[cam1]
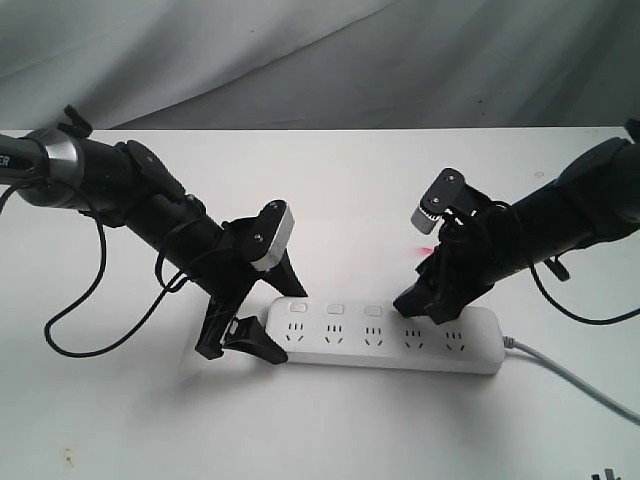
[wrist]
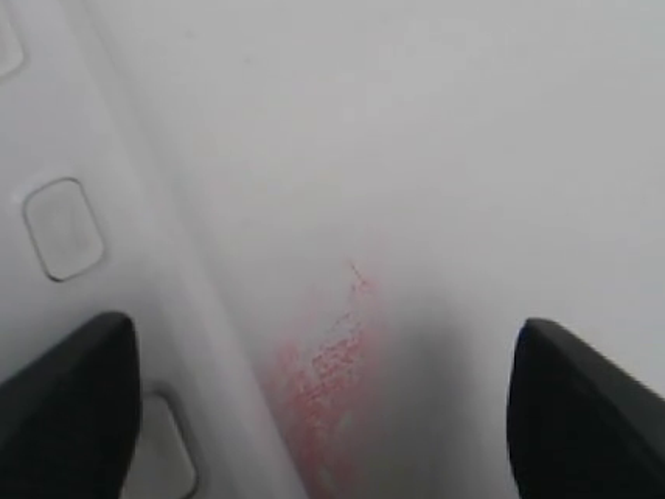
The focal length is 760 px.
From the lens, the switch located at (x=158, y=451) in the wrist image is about 12.6 cm away.
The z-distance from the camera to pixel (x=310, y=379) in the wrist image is 15.3 cm.
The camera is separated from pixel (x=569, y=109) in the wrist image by 15.6 cm.
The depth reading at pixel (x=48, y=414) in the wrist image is 8.7 cm.
